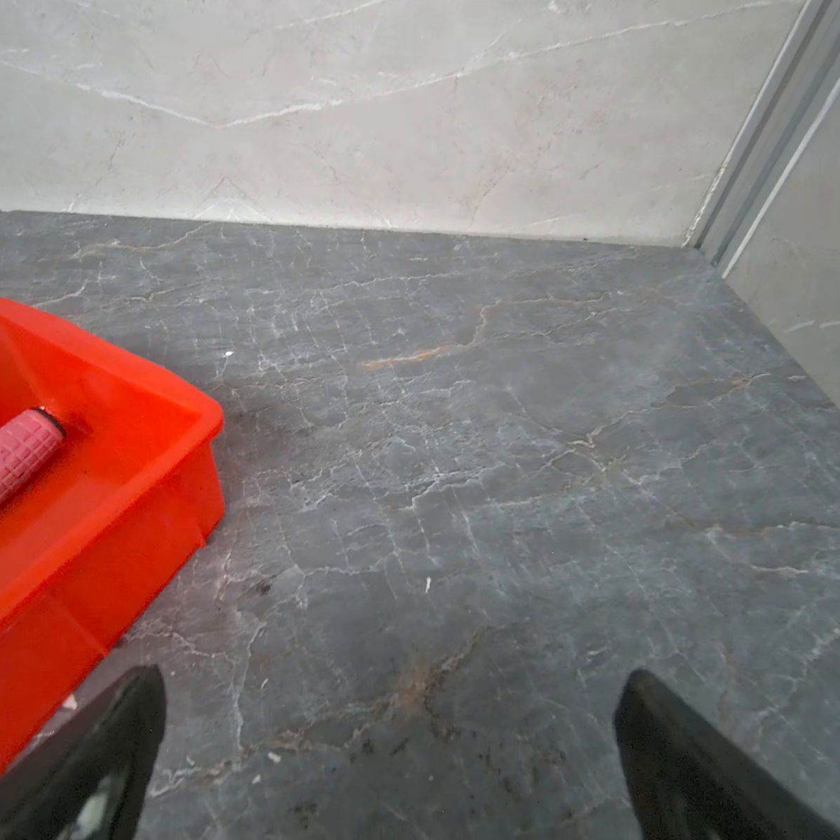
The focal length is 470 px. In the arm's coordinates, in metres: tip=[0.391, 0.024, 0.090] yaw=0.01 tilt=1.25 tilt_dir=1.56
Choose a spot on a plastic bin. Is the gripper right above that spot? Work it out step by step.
Plastic bin: at (180, 494)
Where the gripper would land: (378, 775)
Gap right in the image: about -0.074 m
Gap up in the image: about 0.072 m
Image right, in the arm's axes = (cos(yaw), sin(yaw)) = (cos(0.01), sin(0.01)) = (1.000, 0.010)
Image up, in the arm's axes = (-sin(yaw), cos(yaw)) = (-0.010, 1.000)
Move = gap right * image right + gap up * image up = -0.074 * (1.000, 0.010) + 0.072 * (-0.010, 1.000) = (-0.075, 0.071) m
Target = tip + move = (0.391, 0.024) + (-0.075, 0.071) = (0.316, 0.095) m
Distance to move = sqrt((-0.075)^2 + 0.071^2) = 0.103 m
Lined up (within 0.02 m)? 0.103 >= 0.02, so no
